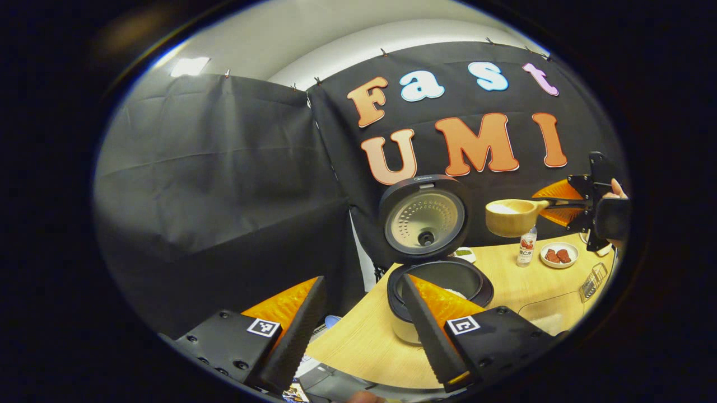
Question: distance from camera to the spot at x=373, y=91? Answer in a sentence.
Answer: It's about 80.5 cm away.

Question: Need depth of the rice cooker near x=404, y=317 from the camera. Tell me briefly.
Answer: Approximately 25.0 cm.

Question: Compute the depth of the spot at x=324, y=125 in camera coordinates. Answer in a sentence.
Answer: The spot at x=324, y=125 sits about 103.5 cm away.

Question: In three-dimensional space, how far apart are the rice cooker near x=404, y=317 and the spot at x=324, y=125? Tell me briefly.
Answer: About 115.9 cm, straight-line.

